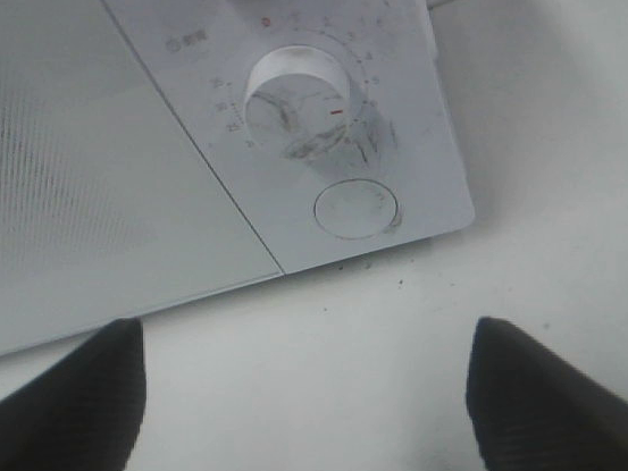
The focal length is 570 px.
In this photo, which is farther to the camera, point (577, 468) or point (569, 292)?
point (569, 292)

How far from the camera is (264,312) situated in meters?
0.29

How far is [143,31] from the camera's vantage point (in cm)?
18.4

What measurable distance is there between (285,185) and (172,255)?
0.07 meters

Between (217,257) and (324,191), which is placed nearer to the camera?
(324,191)

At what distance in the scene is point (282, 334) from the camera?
0.28 metres

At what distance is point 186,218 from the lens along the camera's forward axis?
24.7 centimetres

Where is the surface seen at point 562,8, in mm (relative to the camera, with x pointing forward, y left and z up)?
(374, -164, 150)

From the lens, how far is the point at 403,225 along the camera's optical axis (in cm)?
24.9

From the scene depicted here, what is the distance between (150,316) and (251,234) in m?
0.10

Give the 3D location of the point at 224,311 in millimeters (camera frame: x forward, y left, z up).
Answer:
(300, 47, -40)

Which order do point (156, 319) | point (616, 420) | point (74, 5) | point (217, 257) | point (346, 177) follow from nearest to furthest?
point (616, 420) → point (74, 5) → point (346, 177) → point (217, 257) → point (156, 319)

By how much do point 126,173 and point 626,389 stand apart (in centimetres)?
20.1

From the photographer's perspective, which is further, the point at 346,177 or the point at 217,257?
the point at 217,257

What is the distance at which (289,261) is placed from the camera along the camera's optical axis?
0.27 metres

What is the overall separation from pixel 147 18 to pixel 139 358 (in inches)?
4.56

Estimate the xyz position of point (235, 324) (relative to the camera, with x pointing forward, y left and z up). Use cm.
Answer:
(29.1, 4.0, -4.5)

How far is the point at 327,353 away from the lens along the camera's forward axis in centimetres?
25.7

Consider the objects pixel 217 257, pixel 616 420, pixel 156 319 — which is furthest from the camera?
pixel 156 319

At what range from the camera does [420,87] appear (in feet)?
0.65

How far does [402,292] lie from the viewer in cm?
26.4

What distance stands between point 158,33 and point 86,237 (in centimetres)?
11.2

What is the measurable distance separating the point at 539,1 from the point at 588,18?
45 mm
